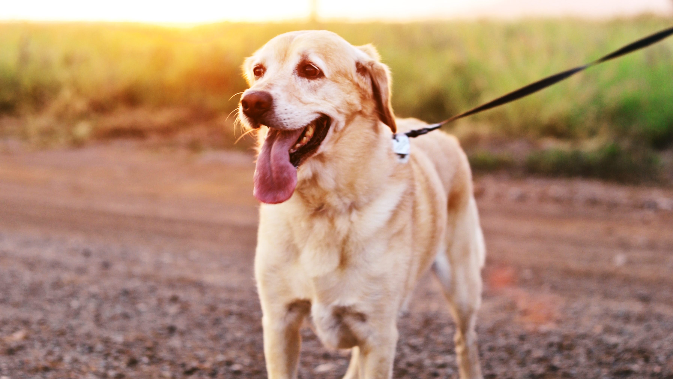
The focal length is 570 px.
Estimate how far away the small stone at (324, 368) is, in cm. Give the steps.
Edges: (313, 369), (336, 366)
Real size ≈ 13.1 cm
Size in the image = √((336 − 313)² + (369 − 366)²) = 23 px
Depth = focal length × real size / size in the image = 570 × 13.1 / 23 = 324.7 cm
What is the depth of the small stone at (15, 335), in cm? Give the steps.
Edges: (4, 340), (27, 332)
Real size ≈ 13.5 cm
Size in the image = √((27 − 4)² + (340 − 332)²) = 24 px
Depth = focal length × real size / size in the image = 570 × 13.5 / 24 = 320.6 cm
